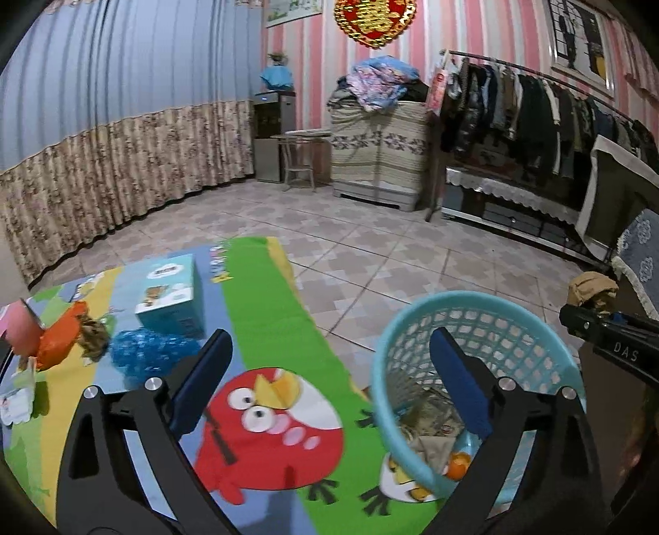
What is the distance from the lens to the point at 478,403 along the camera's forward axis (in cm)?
6.0

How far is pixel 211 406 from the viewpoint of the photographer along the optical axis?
17.4 centimetres

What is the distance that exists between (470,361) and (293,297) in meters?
0.258

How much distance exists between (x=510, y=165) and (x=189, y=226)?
2.616 metres

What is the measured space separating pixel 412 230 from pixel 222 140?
2.142 meters

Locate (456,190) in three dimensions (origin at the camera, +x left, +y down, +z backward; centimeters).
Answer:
(-95.4, -53.7, -169.7)

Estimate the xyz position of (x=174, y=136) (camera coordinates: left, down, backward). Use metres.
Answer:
(1.481, -1.190, -1.879)

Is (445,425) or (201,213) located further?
(201,213)

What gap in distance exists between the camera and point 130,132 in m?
1.475

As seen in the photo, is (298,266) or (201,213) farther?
(201,213)

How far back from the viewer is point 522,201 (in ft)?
4.677

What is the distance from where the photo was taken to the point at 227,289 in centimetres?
31.3

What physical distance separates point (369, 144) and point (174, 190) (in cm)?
188.4

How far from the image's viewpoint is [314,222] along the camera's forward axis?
1713 millimetres

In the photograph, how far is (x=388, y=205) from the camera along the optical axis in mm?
2025

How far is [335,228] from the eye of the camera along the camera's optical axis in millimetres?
1627

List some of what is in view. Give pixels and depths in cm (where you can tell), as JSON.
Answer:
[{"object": "cartoon-bird mat", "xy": [272, 412], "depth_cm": 17.9}, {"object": "brown scrap", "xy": [93, 336]}, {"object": "orange wrapper", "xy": [58, 342]}, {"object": "clothes rack", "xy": [536, 107]}, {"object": "basket", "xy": [412, 325], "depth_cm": 26.7}, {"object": "teal box", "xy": [175, 294], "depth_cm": 23.2}]

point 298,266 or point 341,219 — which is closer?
point 298,266
